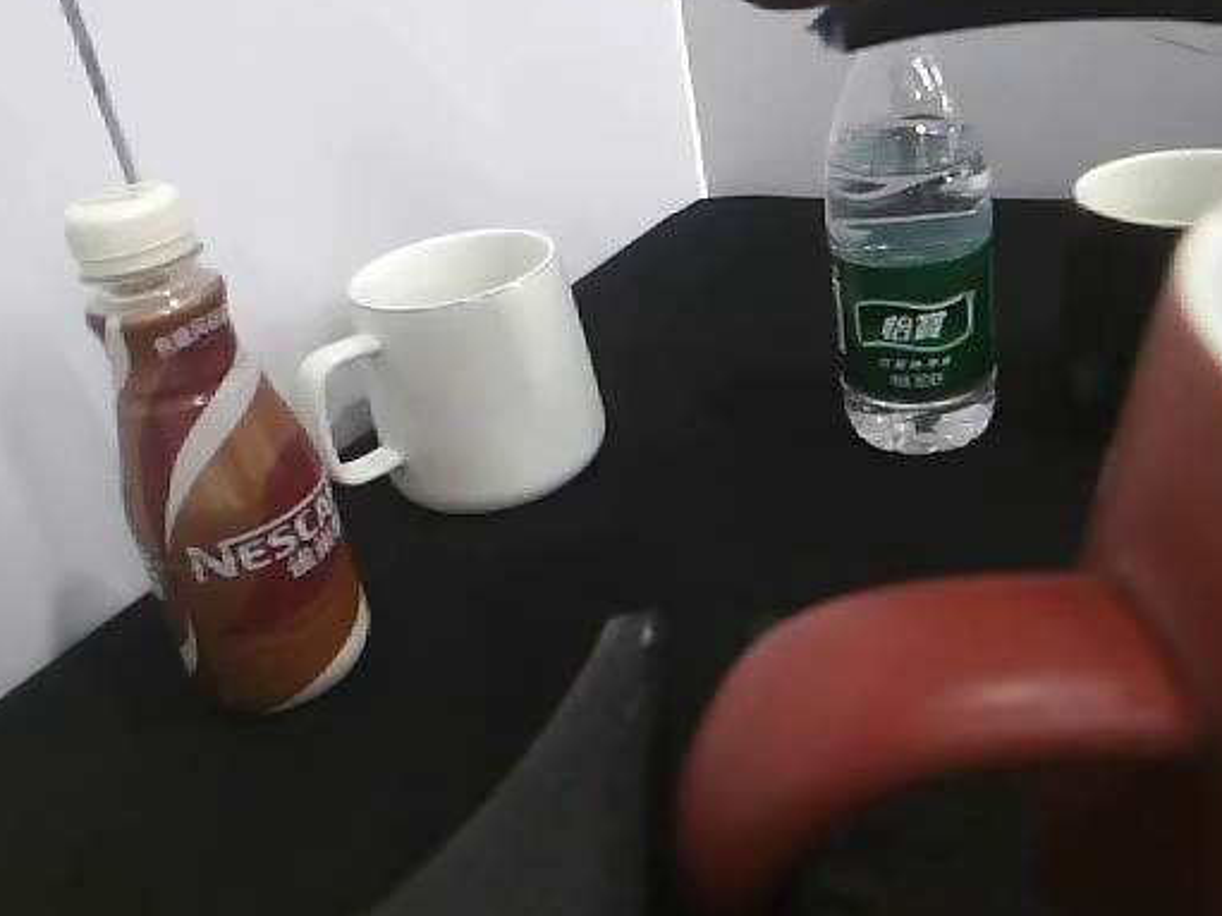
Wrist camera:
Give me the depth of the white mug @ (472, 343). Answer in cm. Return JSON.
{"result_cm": 44.3}

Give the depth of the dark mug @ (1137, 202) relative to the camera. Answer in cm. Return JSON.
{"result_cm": 45.3}

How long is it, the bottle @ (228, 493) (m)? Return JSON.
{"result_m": 0.162}

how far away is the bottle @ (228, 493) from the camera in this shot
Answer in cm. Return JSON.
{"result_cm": 34.3}

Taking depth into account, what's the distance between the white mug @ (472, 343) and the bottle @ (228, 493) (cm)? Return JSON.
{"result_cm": 12.3}

